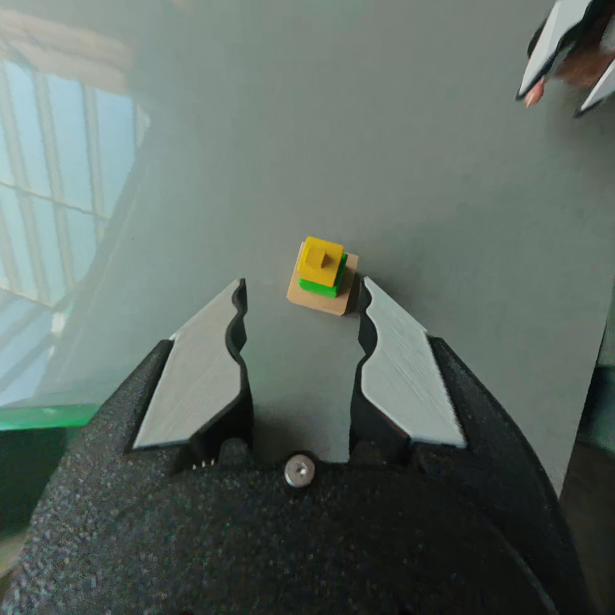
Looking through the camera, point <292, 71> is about 0.29 m away.
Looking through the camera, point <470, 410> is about 0.07 m away.
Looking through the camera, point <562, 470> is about 0.24 m away.
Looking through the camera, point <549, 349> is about 0.25 m away.
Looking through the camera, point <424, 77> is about 0.28 m away.
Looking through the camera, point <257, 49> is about 0.30 m away.
